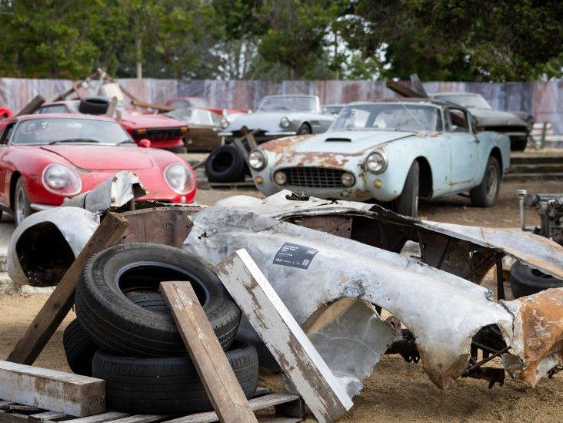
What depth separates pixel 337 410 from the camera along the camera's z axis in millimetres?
4361

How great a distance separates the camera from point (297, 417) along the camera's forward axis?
4.56m

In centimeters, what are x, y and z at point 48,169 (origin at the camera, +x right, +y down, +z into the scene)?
(-239, -43, 961)

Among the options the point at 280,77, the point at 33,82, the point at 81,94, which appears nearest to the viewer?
the point at 81,94

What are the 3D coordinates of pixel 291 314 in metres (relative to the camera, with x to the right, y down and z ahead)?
(0.05, 0.51, 4.62)

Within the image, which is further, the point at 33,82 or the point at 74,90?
the point at 33,82

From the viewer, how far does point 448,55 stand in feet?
134

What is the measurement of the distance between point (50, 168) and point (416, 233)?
196 inches

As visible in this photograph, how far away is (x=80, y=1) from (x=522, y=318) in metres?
42.0

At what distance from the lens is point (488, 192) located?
48.1ft

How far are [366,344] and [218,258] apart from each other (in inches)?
41.5

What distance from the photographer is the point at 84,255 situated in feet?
17.3

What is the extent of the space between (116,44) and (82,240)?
4615cm

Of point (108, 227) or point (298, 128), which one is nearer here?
point (108, 227)

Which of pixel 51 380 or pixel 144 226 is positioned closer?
pixel 51 380

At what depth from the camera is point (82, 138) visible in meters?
10.8

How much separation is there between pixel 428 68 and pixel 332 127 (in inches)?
1273

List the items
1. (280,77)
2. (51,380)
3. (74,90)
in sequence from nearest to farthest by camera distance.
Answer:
(51,380) → (74,90) → (280,77)

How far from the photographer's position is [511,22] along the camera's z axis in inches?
713

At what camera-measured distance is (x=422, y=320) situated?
4378 mm

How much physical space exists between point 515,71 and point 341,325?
1704 cm

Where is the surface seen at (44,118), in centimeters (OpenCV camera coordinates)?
(-281, -110, 1111)

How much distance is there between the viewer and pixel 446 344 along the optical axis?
4.30 metres
